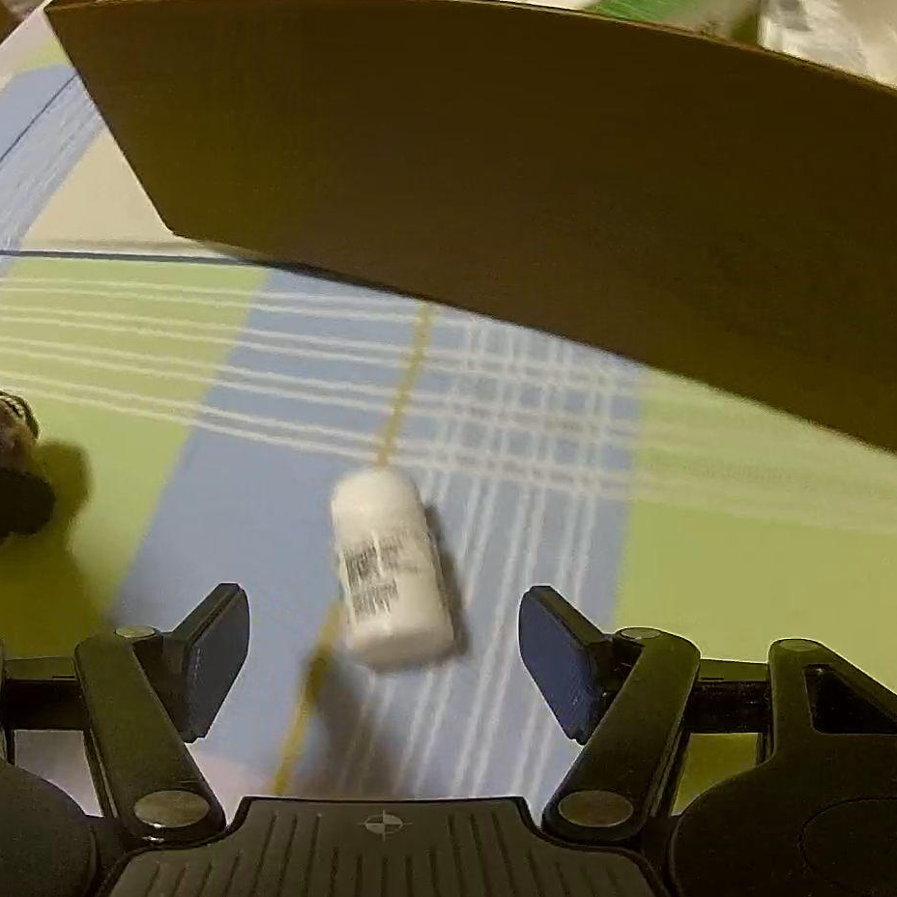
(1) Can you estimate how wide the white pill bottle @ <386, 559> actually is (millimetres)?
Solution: Roughly 25 millimetres.
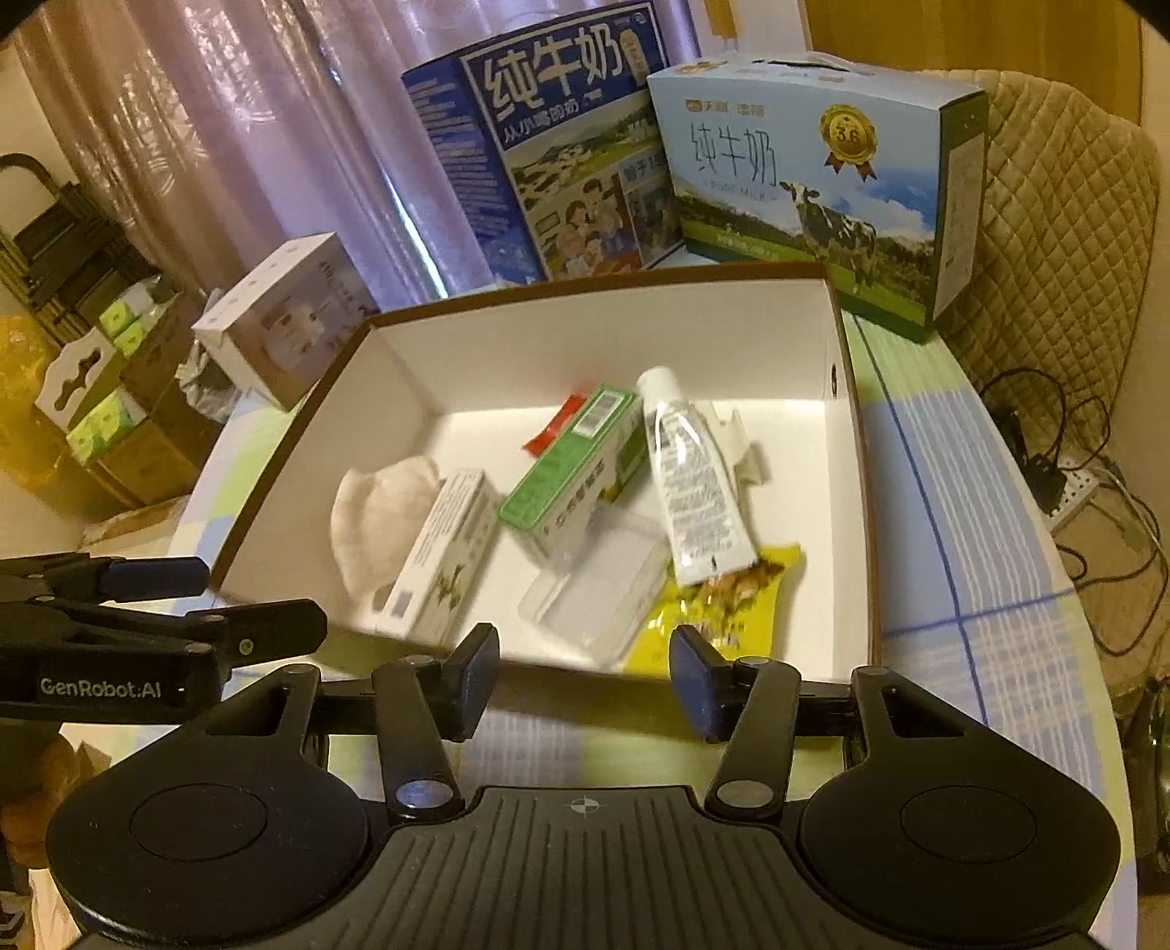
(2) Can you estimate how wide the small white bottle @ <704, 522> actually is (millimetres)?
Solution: Roughly 42 millimetres.
